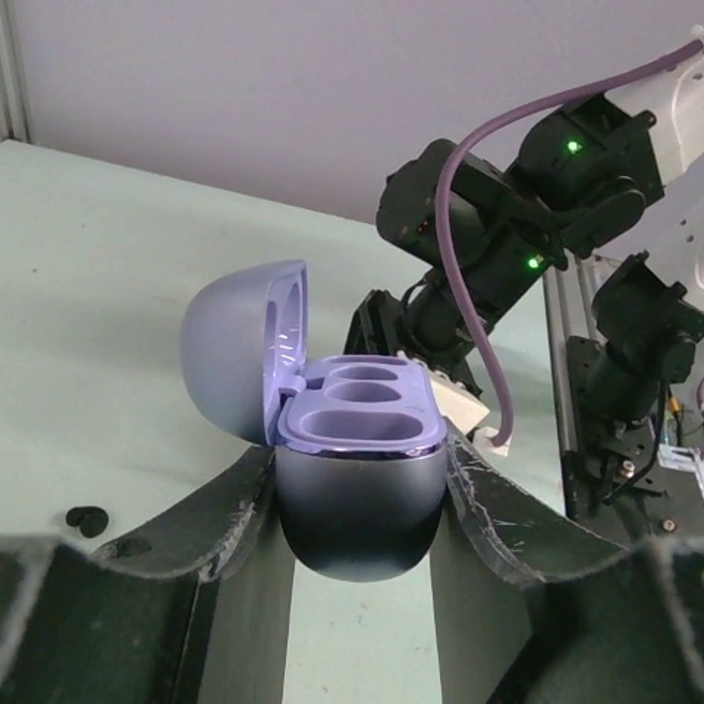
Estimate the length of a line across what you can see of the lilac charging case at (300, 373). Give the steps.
Actual span ≈ 5.5 cm
Edges: (233, 273), (423, 555)
Span in the image = √((423 − 233)² + (555 − 273)²) = 340 px
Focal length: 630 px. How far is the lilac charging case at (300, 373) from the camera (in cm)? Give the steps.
Distance = focal length × actual span / span in the image = 630 × 5.5 / 340 = 10.2 cm
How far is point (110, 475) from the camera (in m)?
0.45
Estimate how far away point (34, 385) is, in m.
0.50
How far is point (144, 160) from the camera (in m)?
0.86
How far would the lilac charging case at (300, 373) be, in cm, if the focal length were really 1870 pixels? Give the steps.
Distance = focal length × actual span / span in the image = 1870 × 5.5 / 340 = 30.2 cm
